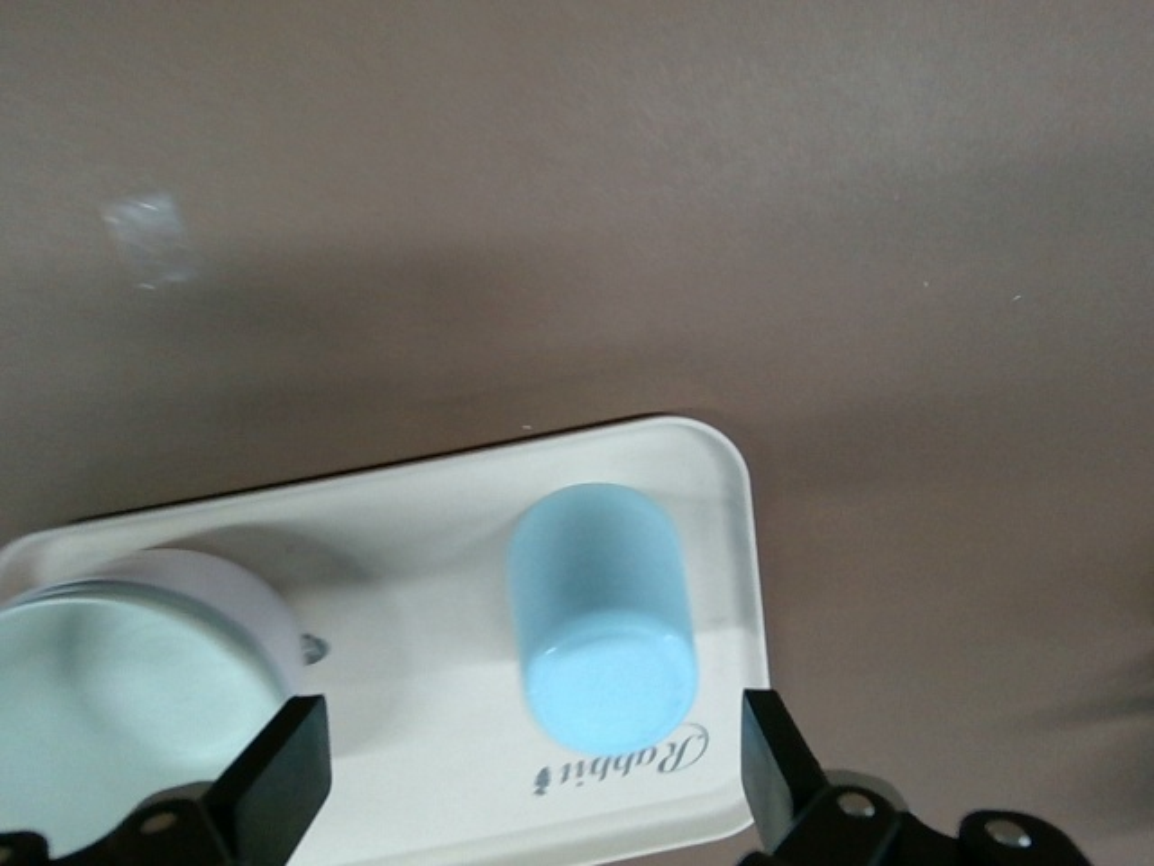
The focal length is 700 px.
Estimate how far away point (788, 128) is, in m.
0.252
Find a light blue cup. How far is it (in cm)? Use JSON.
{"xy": [599, 599], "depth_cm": 21.9}
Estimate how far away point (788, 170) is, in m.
0.257
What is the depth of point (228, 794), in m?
0.114
